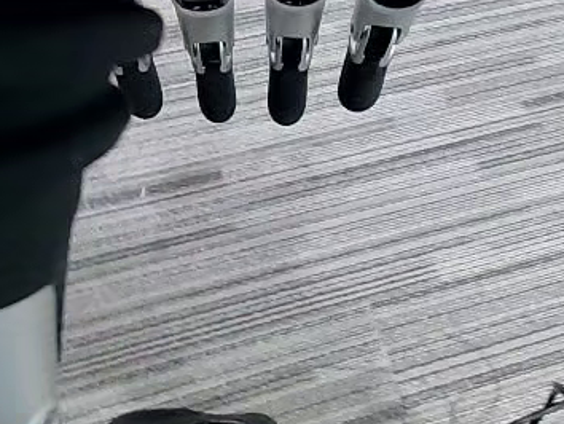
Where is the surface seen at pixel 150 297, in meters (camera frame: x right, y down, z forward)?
(-0.150, 0.098, 0.562)

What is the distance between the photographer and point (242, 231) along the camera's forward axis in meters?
0.595

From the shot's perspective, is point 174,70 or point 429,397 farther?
point 174,70

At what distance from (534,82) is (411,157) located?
209 millimetres

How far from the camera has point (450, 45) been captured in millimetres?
711

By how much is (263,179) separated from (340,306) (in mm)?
178

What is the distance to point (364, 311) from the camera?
0.581 metres

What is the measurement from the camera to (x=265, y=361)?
21.82 inches

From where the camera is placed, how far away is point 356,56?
0.561ft

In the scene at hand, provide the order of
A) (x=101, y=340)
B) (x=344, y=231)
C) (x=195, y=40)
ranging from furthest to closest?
(x=344, y=231) → (x=101, y=340) → (x=195, y=40)

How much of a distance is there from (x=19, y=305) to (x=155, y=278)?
519mm

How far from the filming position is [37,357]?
2.90 inches

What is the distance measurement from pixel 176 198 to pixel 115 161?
88 millimetres

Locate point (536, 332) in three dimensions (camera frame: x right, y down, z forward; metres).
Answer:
(0.291, 0.139, 0.597)

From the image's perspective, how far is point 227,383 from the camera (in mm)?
544

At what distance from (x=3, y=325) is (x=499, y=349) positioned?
23.99 inches

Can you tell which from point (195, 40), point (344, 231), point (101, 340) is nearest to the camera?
point (195, 40)

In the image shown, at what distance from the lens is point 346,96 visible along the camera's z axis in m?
0.200

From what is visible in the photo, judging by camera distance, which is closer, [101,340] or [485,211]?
[101,340]

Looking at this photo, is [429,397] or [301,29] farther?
[429,397]

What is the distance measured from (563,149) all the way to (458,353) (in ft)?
1.003

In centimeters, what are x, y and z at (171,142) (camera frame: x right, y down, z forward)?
(-13.8, -8.6, 61.9)

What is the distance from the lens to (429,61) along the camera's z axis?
2.294 ft
